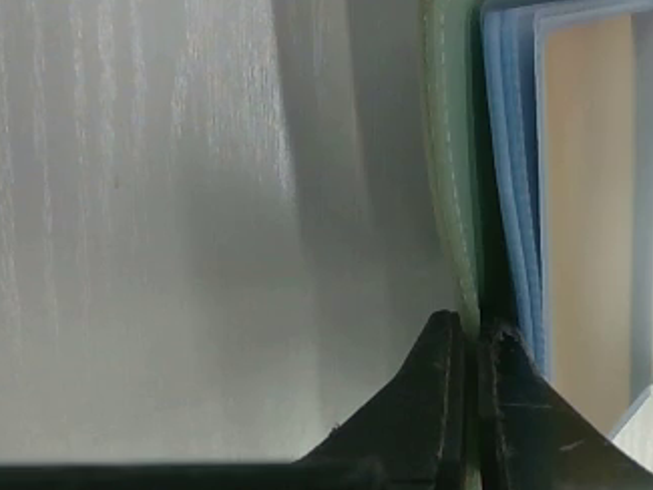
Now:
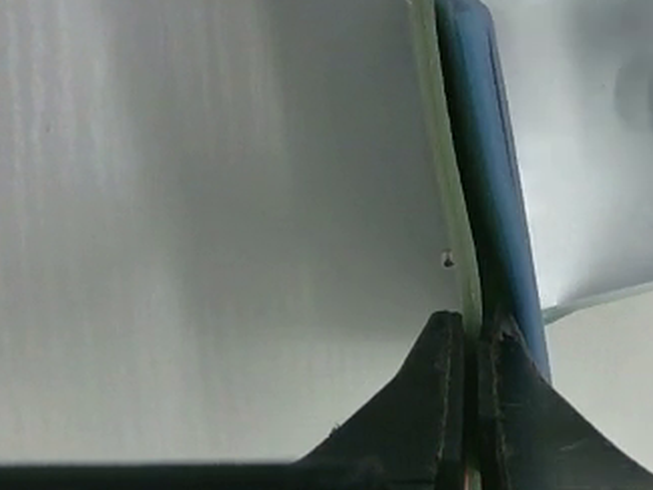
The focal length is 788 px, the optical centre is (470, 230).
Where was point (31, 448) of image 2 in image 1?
out of view
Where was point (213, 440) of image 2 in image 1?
out of view
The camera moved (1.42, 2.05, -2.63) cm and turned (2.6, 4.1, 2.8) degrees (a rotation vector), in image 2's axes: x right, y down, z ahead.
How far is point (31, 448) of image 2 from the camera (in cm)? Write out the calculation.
Same point in image 1: out of view, so can't triangulate
Depth by eye: about 15.9 cm
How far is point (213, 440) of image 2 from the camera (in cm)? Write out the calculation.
Same point in image 1: out of view, so can't triangulate
Depth by eye: about 18.3 cm
